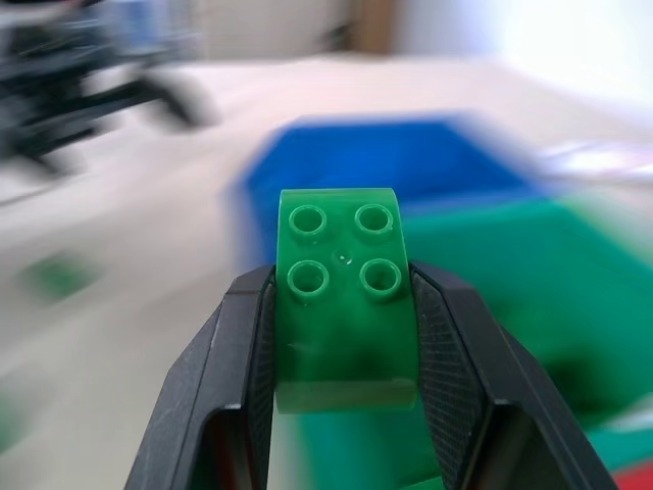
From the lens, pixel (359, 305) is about 87 mm away.
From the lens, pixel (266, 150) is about 271 mm away.
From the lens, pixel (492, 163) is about 287 mm away.
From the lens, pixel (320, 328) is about 85 mm away.
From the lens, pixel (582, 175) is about 403 mm away.
